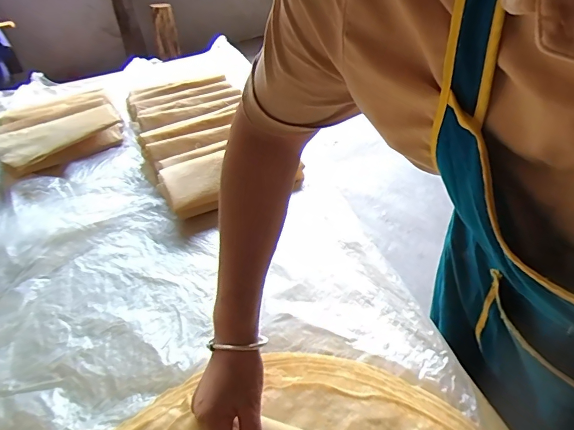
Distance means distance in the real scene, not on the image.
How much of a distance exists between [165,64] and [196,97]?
0.388 metres

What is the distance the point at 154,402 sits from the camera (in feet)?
1.625

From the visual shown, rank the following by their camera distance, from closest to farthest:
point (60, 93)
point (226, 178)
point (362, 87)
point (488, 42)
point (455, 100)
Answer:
point (488, 42) < point (455, 100) < point (362, 87) < point (226, 178) < point (60, 93)

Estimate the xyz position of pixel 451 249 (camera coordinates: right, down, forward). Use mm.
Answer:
(209, 43, 515)

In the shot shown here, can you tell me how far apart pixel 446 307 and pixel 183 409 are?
1.182ft

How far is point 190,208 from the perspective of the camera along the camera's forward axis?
2.398ft

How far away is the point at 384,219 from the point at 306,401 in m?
1.372

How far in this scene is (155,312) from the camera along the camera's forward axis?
605 mm

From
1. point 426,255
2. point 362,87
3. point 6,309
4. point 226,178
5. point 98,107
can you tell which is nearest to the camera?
point 362,87

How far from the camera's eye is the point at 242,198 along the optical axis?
399 millimetres

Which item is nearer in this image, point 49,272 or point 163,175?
point 49,272

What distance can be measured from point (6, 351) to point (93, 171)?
39.0cm

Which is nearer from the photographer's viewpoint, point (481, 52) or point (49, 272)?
point (481, 52)

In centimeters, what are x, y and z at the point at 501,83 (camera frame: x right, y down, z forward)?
(11.2, -6.9, 20.9)

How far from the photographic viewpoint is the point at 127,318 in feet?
1.976

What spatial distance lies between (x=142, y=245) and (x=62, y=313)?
163mm

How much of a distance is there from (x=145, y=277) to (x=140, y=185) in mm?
253

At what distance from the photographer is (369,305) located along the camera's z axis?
583 millimetres

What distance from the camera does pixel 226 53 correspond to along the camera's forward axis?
141.5 centimetres

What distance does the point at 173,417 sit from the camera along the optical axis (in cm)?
46.2

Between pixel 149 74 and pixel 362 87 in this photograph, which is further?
pixel 149 74

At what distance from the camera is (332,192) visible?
1817 millimetres

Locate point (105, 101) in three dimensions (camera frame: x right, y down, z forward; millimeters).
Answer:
(-480, -301, 1058)
